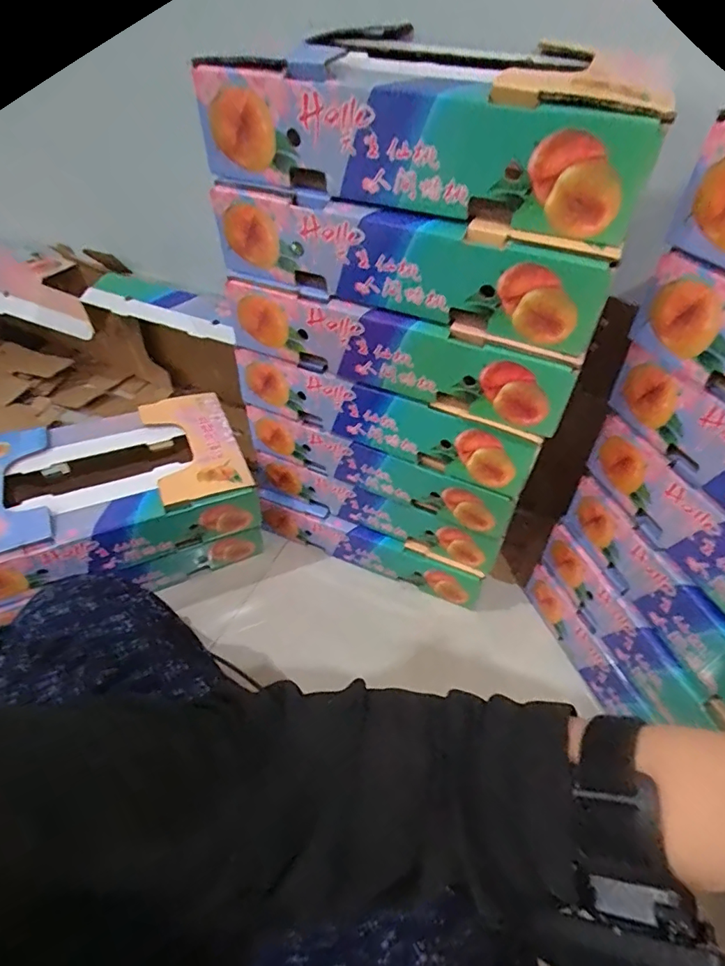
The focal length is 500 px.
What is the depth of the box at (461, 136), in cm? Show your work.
Edges: (189, 67), (661, 152)
Actual size ~ 46.0 cm
Size in pixels = sqrt((661 - 189)**2 + (152 - 67)**2) = 480 px
Distance from the camera = focal length * actual size / size in pixels = 500 * 46.0 / 480 = 47.9 cm
